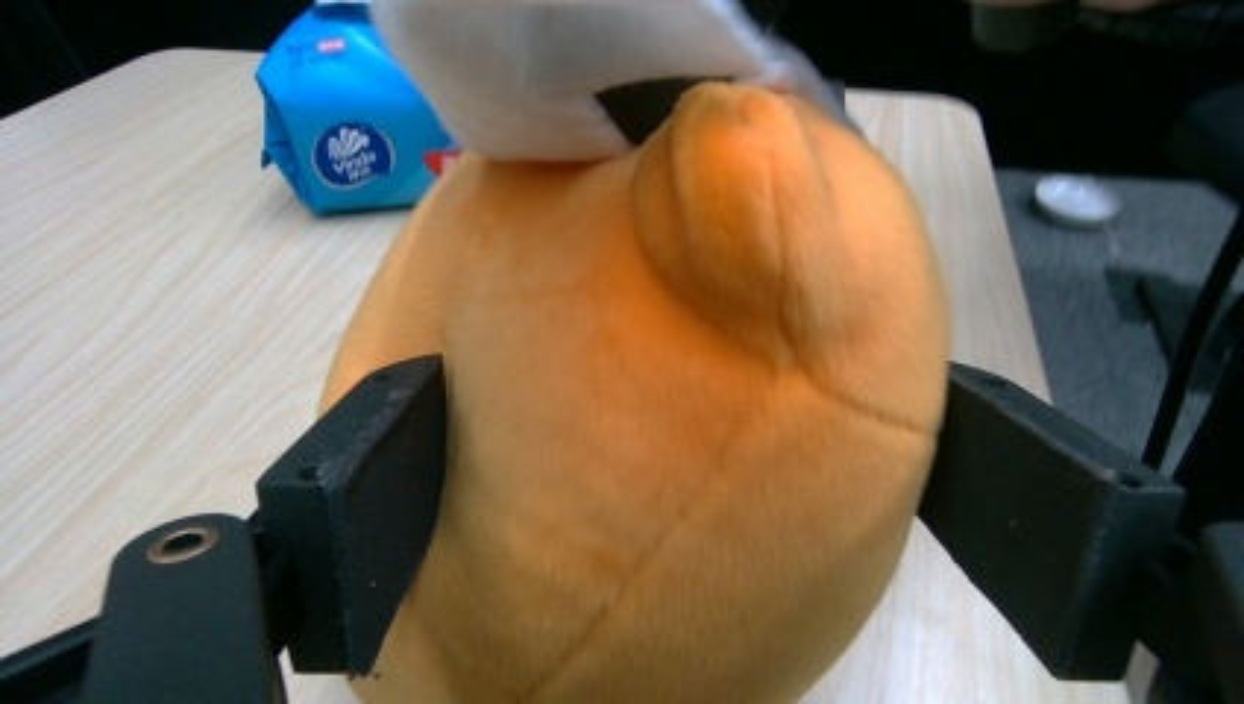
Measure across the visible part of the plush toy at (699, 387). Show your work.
True size ~ 9.0 cm
Edge pixels: (345, 341), (941, 419)
Size in the image = sqrt((941 - 345)**2 + (419 - 341)**2) = 601 px
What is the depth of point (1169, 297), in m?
1.127
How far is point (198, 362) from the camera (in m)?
0.238
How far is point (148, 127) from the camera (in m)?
0.391
